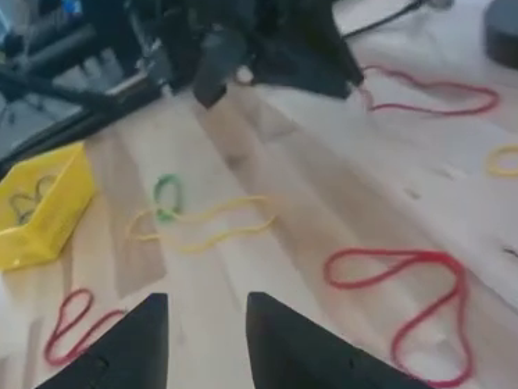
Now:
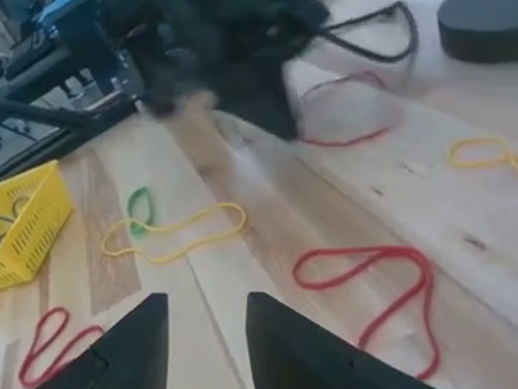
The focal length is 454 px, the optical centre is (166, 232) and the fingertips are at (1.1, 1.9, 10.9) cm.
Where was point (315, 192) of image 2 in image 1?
[348, 191]
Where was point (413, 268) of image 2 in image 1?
[447, 275]
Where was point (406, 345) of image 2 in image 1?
[438, 350]
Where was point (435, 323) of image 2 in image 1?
[469, 330]
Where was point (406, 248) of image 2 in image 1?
[441, 253]
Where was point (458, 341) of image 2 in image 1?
[492, 349]
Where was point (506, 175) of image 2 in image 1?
out of view
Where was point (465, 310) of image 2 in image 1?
[501, 320]
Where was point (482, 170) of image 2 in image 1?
out of view
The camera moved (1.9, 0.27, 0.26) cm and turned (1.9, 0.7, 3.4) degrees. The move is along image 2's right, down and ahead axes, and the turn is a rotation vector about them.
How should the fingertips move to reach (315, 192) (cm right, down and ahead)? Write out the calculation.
In image 1: (348, 191)
Lens distortion: small
With the camera's turn undone = (348, 191) rotated by (-1.9, -0.7, -3.4) degrees = (339, 196)
Parallax in x = 339 - 315 = 24 px
Pixels from centre = 339 - 166 = 173 px
Depth = (focal length * move right - pixels from centre * move ahead) / parallax = (454 * 1.9 - 173 * 0.26) / 24 = (862.6 - 44.98) / 24 = 817.62 / 24 = 34.1 cm
Right of the camera = (x - centre x) * depth / focal length = (315 - 166) * 34.1 / 454 = 11.2 cm
Down from the camera = (y - centre y) * depth / focal length = (192 - 232) * 34.1 / 454 = -3.0 cm
Offset = (right, down, depth) - fingertips = (11.2, -3.0, 34.1) - (1.1, 1.9, 10.9) = (10.1, -4.9, 23.2) cm
Between the fingers? no
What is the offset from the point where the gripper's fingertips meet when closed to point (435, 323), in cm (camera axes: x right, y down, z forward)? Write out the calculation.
In image 1: (469, 330)
Lens distortion: small
With the camera's turn undone = (469, 330) rotated by (-1.9, -0.7, -3.4) degrees = (469, 327)
Parallax in x = 469 - 435 = 34 px
Pixels from centre = 469 - 166 = 303 px
Depth = (focal length * move right - pixels from centre * move ahead) / parallax = (454 * 1.9 - 303 * 0.26) / 34 = (862.6 - 78.78) / 34 = 783.82 / 34 = 23.1 cm
Right of the camera = (x - centre x) * depth / focal length = (435 - 166) * 23.1 / 454 = 13.7 cm
Down from the camera = (y - centre y) * depth / focal length = (323 - 232) * 23.1 / 454 = 4.6 cm
Offset = (right, down, depth) - fingertips = (13.7, 4.6, 23.1) - (1.1, 1.9, 10.9) = (12.6, 2.7, 12.2) cm
Between the fingers? no
